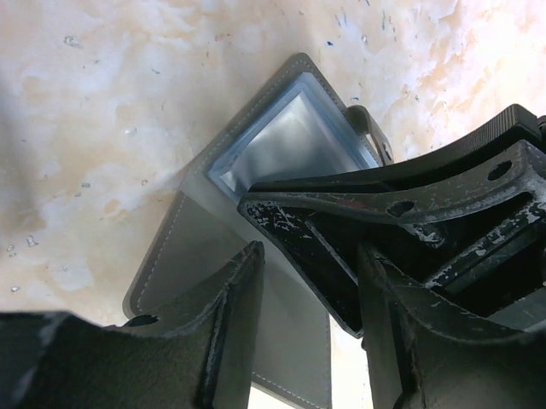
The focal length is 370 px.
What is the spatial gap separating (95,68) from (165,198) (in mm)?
59

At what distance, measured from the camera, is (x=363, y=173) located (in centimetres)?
15.6

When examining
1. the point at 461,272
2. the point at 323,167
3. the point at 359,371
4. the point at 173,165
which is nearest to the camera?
the point at 461,272

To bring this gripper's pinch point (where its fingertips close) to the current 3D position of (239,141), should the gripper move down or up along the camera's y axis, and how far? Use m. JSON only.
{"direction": "up", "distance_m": 0.050}

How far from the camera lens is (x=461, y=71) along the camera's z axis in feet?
0.840

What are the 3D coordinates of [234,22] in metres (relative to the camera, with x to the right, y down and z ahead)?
(-0.018, -0.085, 0.174)

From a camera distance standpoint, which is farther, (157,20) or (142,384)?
(157,20)

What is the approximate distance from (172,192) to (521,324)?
145 millimetres

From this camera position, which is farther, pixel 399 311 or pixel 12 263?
pixel 12 263

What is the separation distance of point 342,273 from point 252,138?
3.04 inches

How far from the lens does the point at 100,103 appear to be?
6.08 inches

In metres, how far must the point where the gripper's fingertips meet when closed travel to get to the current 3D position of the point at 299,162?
0.059

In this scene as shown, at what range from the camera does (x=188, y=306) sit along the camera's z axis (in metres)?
0.085

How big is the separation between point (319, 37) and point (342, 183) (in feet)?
0.302

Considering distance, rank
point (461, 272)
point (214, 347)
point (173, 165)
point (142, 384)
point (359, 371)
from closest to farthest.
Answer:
point (142, 384)
point (214, 347)
point (461, 272)
point (173, 165)
point (359, 371)

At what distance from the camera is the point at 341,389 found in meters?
0.243

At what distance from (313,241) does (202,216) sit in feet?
0.183

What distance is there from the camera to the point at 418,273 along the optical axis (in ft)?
0.412

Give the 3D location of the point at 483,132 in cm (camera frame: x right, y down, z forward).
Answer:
(7.8, -2.7, 12.8)

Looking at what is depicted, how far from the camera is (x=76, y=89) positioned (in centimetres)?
15.0

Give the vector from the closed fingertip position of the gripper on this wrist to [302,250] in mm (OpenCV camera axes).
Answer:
(-2, 1, 16)

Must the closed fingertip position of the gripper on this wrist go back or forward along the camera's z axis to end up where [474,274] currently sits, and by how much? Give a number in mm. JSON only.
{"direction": "back", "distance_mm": 39}

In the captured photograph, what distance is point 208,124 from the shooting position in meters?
0.176

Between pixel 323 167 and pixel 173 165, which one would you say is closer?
pixel 173 165

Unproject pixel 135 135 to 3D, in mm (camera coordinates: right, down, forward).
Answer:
(-58, -29, 162)

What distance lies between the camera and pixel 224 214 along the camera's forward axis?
0.184 meters

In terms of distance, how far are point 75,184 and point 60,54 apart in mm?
49
